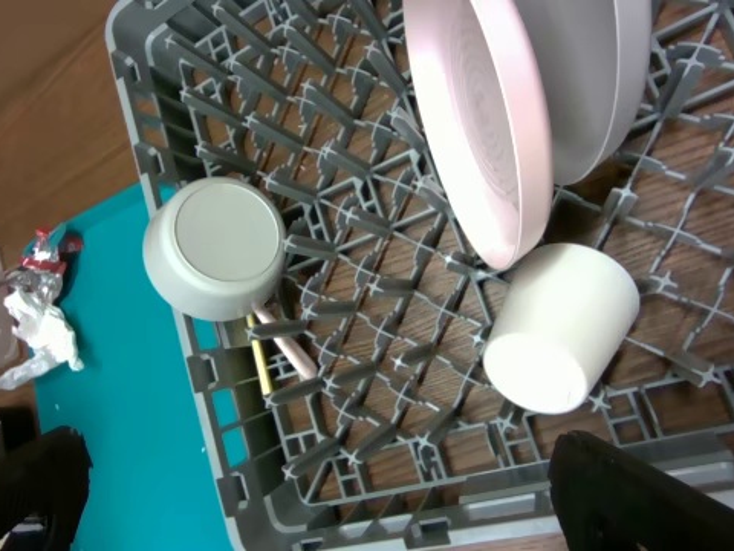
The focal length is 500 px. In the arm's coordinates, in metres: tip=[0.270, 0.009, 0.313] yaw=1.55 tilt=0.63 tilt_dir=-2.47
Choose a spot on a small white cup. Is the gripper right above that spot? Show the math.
Small white cup: at (569, 312)
Going straight down, the gripper lands at: (478, 345)
Error right in the image ≈ 0.051 m
Error up in the image ≈ 0.021 m
Image right, in the arm's axes = (cos(yaw), sin(yaw)) = (cos(1.55), sin(1.55)) = (0.021, 1.000)
Image up, in the arm's axes = (-sin(yaw), cos(yaw)) = (-1.000, 0.021)
Move = error right · image right + error up · image up = 0.051 · (0.021, 1.000) + 0.021 · (-1.000, 0.021) = (-0.020, 0.051) m
New position = tip + move = (0.270, 0.009) + (-0.020, 0.051) = (0.250, 0.060) m
Distance to move = √((-0.020)² + 0.051²) = 0.055 m
Lined up (within 0.02 m)? 0.055 ≥ 0.02, so no
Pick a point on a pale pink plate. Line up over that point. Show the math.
Pale pink plate: at (470, 52)
Going straight down, the gripper lands at: (478, 345)
Error right in the image ≈ -0.002 m
Error up in the image ≈ 0.178 m
Image right, in the arm's axes = (cos(yaw), sin(yaw)) = (cos(1.55), sin(1.55)) = (0.021, 1.000)
Image up, in the arm's axes = (-sin(yaw), cos(yaw)) = (-1.000, 0.021)
Move = error right · image right + error up · image up = -0.002 · (0.021, 1.000) + 0.178 · (-1.000, 0.021) = (-0.178, 0.002) m
New position = tip + move = (0.270, 0.009) + (-0.178, 0.002) = (0.092, 0.011) m
Distance to move = √((-0.178)² + 0.002²) = 0.178 m
Lined up before the move (within 0.02 m)? 0.178 ≥ 0.02, so no
